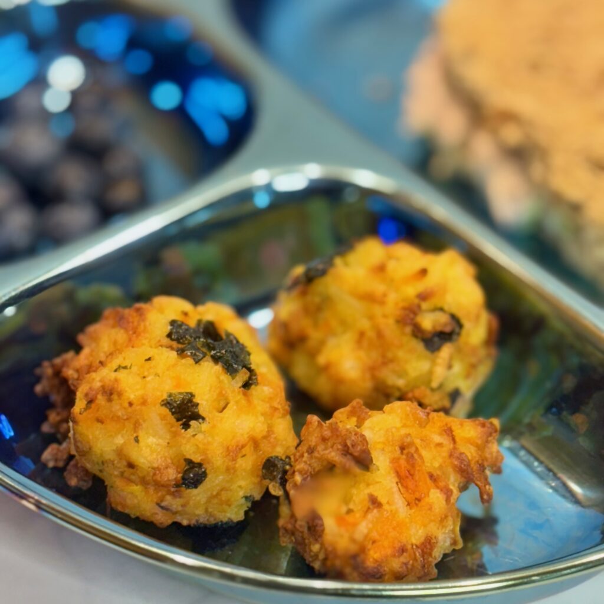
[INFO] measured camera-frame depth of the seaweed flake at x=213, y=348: 0.17m.
